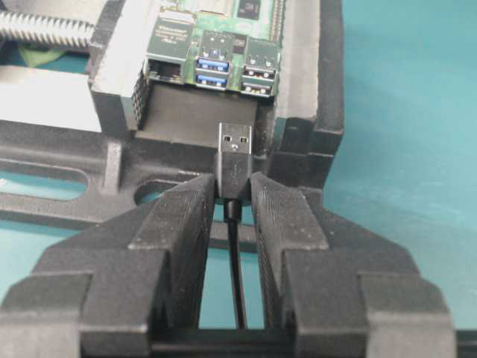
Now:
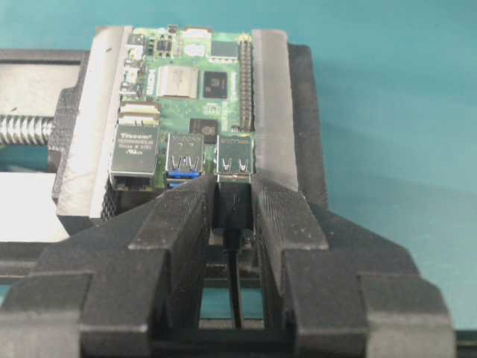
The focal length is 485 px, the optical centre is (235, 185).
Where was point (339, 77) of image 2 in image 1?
[366, 40]
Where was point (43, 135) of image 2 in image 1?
[85, 38]
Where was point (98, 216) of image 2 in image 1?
[129, 96]
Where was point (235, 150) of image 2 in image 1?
[262, 49]
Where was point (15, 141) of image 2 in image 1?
[59, 41]
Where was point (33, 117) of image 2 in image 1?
[77, 21]
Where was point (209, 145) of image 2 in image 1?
[238, 54]
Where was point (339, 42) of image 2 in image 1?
[369, 12]
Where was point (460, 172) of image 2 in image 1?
[475, 133]
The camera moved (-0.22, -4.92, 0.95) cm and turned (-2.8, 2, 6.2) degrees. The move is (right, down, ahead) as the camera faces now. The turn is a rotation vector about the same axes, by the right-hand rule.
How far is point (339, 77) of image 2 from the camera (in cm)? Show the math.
Same point in image 1: (366, 40)
Lens distortion: small
Corrected for the turn = (366, 40) rotated by (2.8, -2, -6.2) degrees = (332, 3)
Parallax in y = 3 - 77 = -74 px
Pixels from centre = 3 - 185 = -182 px
Depth = (focal length * move down - pixels from centre * move ahead) / parallax = (485 * (-4.92) - (-182) * 0.95) / (-74) = (-2386.2 - (-172.9)) / (-74) = -2213.3 / (-74) = 29.9 cm
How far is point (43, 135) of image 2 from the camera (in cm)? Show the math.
Same point in image 1: (85, 38)
Lens distortion: small
Corrected for the turn = (85, 38) rotated by (2.8, -2, -6.2) degrees = (47, 28)
Parallax in y = 28 - 135 = -107 px
Pixels from centre = 28 - 185 = -157 px
Depth = (focal length * move down - pixels from centre * move ahead) / parallax = (485 * (-4.92) - (-157) * 0.95) / (-107) = (-2386.2 - (-149.15)) / (-107) = -2237.05 / (-107) = 20.9 cm
